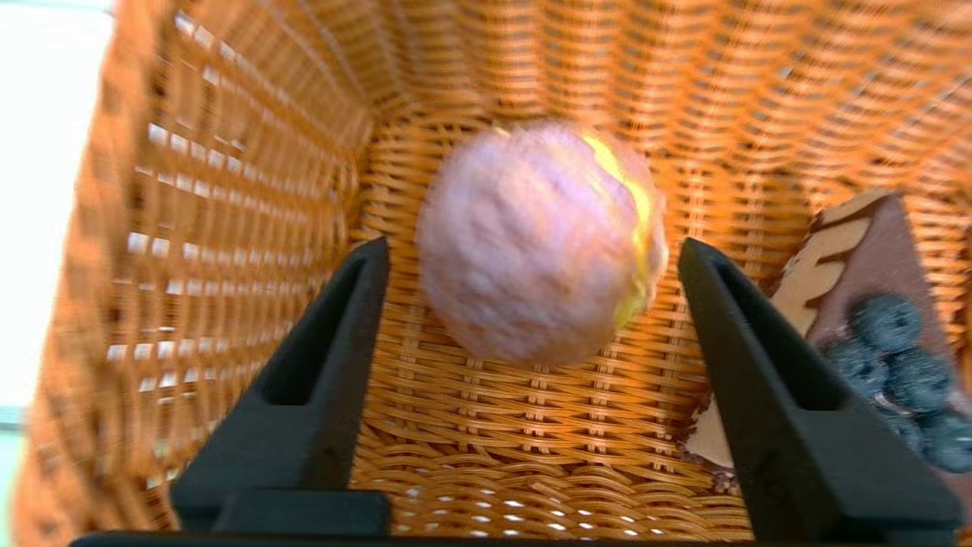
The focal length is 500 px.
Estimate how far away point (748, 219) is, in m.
0.183
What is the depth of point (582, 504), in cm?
16.1
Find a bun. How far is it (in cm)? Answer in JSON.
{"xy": [539, 242], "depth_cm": 12.5}
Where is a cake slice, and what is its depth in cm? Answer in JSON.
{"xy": [874, 333], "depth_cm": 13.2}
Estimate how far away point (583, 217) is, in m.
0.127
